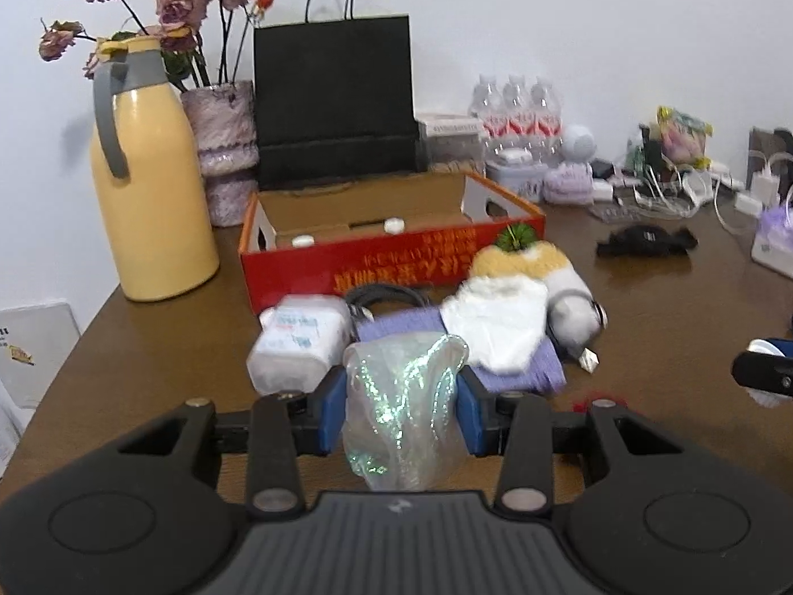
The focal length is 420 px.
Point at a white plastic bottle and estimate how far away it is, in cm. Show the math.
Position in the image: (301, 338)
Opposite edges: (252, 347), (351, 341)
Span in pixels = √((351 − 252)² + (347 − 341)²) = 99 px
True span ≈ 7.7 cm
Distance = focal length × true span ÷ span in pixels = 420 × 7.7 ÷ 99 = 32.7 cm
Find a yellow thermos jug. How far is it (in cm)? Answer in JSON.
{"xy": [150, 184], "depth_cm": 40.1}
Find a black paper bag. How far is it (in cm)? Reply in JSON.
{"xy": [335, 98], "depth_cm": 61.7}
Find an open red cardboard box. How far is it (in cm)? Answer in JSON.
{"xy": [389, 247], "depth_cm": 42.0}
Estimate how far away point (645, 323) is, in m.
0.371
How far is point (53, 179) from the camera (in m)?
0.647
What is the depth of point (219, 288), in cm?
47.8
